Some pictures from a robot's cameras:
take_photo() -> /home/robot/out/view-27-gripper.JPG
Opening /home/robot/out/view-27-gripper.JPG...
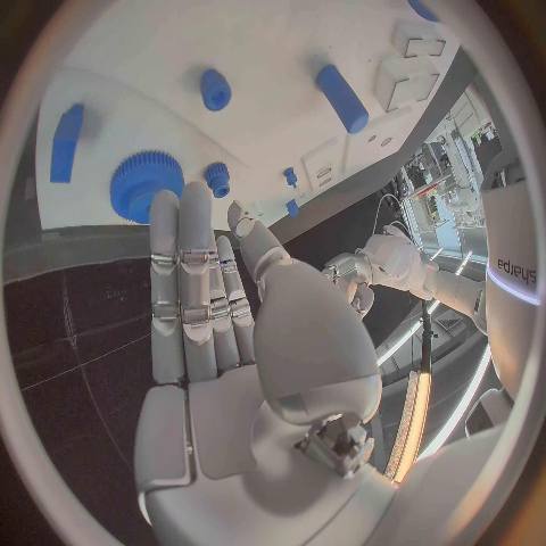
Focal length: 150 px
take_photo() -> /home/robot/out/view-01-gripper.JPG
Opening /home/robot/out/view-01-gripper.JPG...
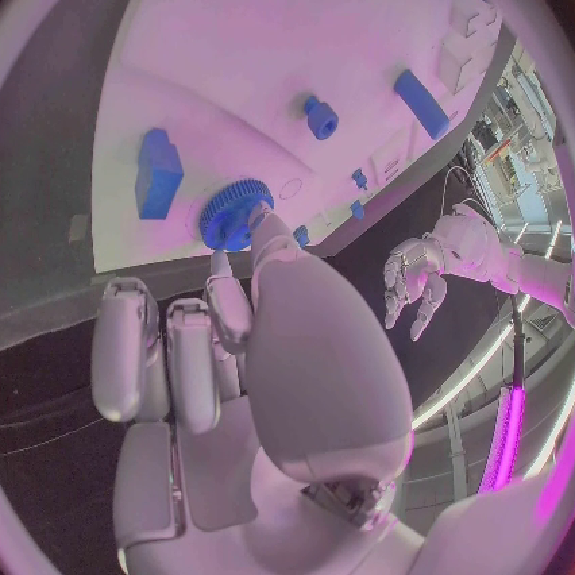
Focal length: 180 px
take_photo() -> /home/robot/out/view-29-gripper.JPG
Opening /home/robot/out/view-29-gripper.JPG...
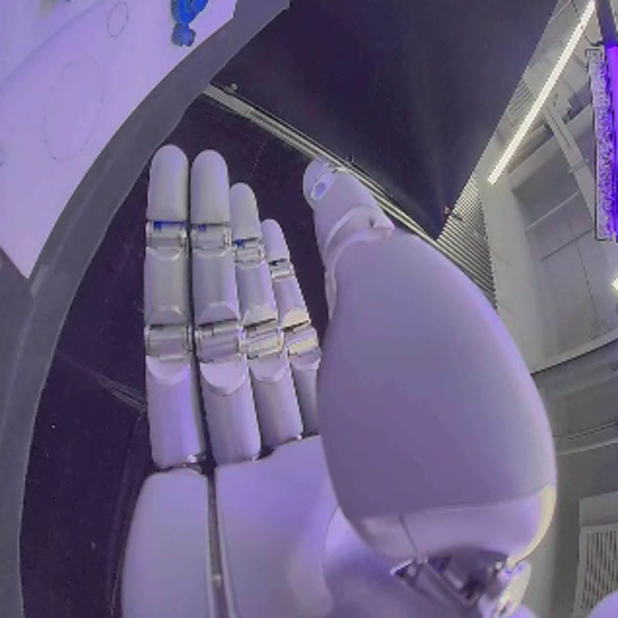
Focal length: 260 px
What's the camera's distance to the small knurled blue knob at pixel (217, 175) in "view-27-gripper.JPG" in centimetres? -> 12.5 centimetres or so.
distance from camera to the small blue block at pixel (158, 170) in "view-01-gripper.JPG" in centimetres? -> The small blue block at pixel (158, 170) in "view-01-gripper.JPG" sits about 4.6 centimetres away.
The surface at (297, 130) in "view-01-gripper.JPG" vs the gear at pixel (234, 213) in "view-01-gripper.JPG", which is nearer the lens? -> The surface at (297, 130) in "view-01-gripper.JPG", by the look of it.
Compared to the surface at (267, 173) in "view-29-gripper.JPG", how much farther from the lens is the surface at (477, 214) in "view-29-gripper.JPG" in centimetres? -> Close to 79.8 centimetres.
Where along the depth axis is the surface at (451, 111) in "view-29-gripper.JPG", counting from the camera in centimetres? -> About 95.6 centimetres from the camera.
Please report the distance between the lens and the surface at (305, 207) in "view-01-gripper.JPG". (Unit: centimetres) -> It's roughly 20.8 centimetres from the lens.
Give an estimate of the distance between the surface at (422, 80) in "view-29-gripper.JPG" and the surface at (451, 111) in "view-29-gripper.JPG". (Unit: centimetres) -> The distance is about 20.0 centimetres.
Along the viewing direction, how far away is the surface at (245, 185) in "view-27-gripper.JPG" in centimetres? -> I'd say 17.6 centimetres.
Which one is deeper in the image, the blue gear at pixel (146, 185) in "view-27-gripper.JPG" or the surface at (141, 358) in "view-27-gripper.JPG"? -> The surface at (141, 358) in "view-27-gripper.JPG" lies farther out.
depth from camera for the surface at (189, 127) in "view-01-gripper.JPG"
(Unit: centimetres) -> It's roughly 6.0 centimetres from the lens.
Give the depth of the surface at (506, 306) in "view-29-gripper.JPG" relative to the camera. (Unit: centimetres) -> It's roughly 150.6 centimetres from the lens.
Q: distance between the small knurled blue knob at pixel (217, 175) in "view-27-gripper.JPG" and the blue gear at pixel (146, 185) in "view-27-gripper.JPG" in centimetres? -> About 6.2 centimetres apart.
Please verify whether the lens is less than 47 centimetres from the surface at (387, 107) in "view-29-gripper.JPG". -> No.
